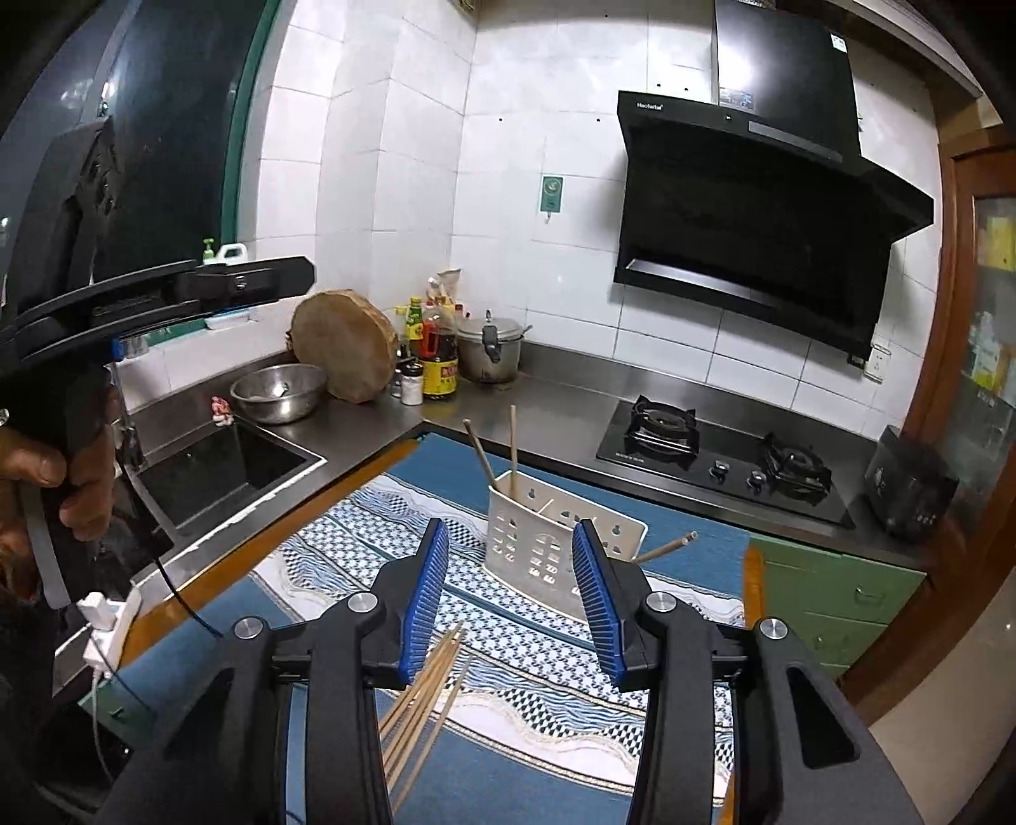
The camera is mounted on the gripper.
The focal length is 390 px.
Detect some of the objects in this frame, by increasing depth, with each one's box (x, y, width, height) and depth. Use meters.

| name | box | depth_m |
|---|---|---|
| wooden chopstick | [383, 640, 77, 148] | 0.275 |
| wooden chopstick | [378, 621, 84, 120] | 0.322 |
| black kitchen sink | [138, 420, 180, 119] | 0.783 |
| round wooden cutting board | [290, 290, 108, 113] | 0.963 |
| black gas stove | [597, 397, 256, 131] | 0.994 |
| stainless steel bowl | [230, 363, 97, 62] | 1.018 |
| small seasoning jar | [401, 360, 23, 46] | 1.047 |
| soy sauce bottle | [418, 301, 40, 99] | 1.070 |

